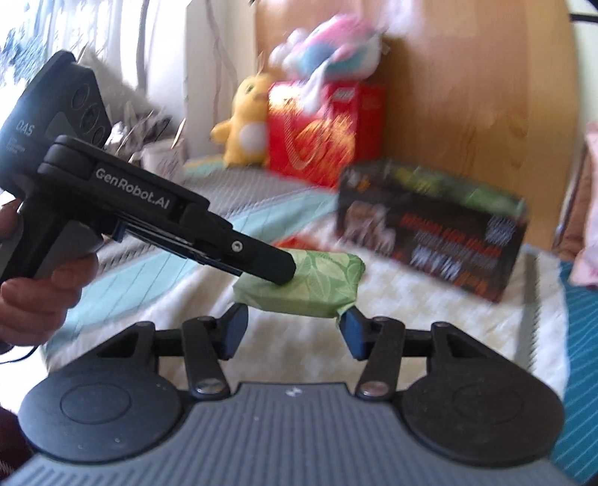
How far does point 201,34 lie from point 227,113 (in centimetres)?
28.2

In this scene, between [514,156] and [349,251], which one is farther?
[514,156]

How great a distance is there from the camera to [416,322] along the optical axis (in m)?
0.196

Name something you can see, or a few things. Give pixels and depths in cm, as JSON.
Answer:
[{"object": "yellow plush toy", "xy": [247, 119], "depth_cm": 55.8}, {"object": "white mug", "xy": [164, 161], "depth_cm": 47.7}]

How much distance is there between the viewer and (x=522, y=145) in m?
0.304

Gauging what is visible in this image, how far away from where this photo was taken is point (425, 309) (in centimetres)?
20.8

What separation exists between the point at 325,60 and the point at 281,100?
0.492 feet

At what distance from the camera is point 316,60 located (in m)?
0.378

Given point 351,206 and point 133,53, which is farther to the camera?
point 133,53

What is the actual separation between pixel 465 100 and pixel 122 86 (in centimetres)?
88.6

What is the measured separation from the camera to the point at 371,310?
21.3 centimetres

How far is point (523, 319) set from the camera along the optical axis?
0.179 m

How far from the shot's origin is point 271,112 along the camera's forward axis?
52.9cm

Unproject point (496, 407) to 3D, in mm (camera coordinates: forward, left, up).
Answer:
(39, -44, -36)

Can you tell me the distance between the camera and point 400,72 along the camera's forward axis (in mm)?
412

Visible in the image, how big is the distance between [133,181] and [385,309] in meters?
0.197

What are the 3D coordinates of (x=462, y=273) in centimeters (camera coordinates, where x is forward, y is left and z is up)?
(22.0, -15.7, -3.1)

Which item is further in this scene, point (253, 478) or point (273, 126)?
point (273, 126)
